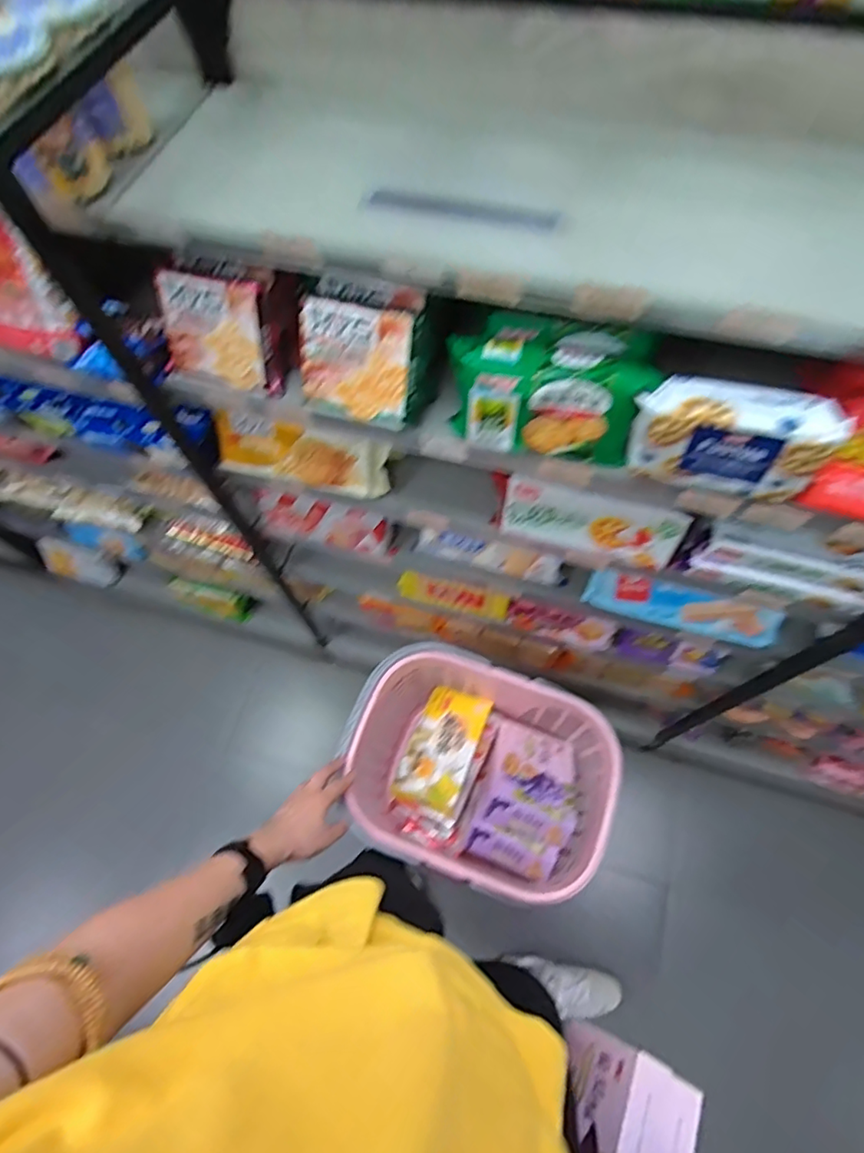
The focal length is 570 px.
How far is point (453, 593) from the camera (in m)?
1.05
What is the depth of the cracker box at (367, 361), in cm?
61.2
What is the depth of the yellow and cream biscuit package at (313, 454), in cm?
78.4
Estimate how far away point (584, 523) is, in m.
0.70
